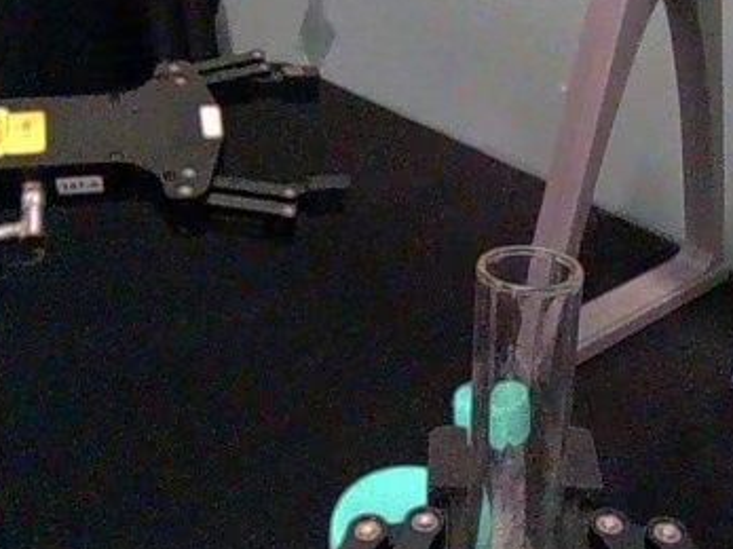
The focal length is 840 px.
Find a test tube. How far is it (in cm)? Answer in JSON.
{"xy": [527, 313], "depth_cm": 13.1}
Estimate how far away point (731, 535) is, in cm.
33.5
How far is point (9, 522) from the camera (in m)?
0.33
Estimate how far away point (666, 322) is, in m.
0.47
